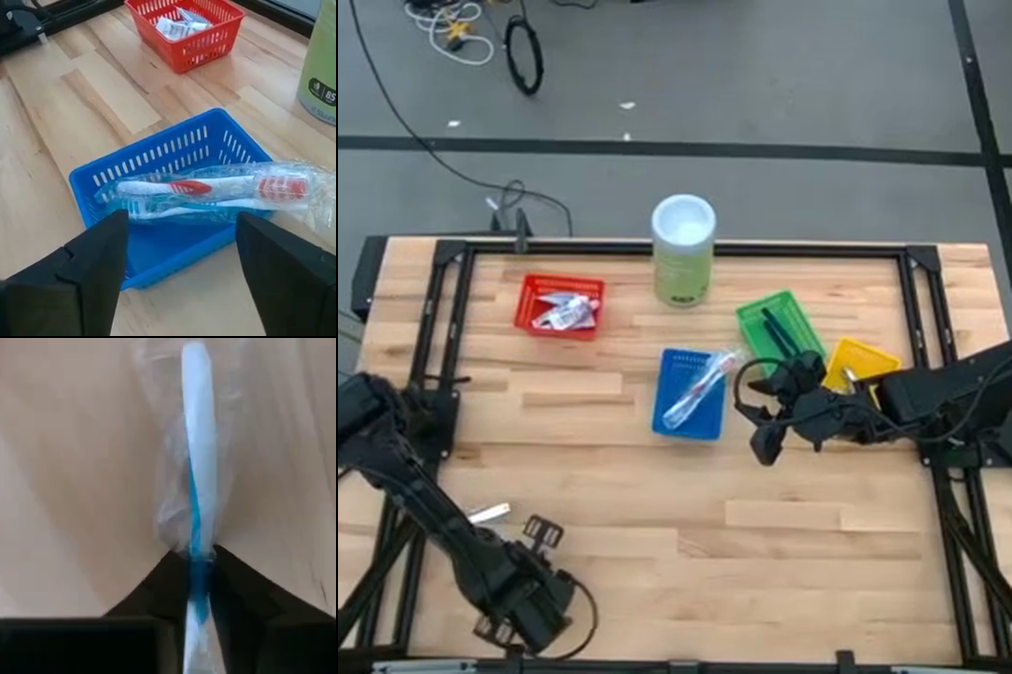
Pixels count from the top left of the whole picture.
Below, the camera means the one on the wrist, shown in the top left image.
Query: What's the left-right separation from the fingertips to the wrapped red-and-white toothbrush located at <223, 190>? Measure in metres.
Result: right: 0.035
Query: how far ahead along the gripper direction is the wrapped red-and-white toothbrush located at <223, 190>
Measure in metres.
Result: 0.102
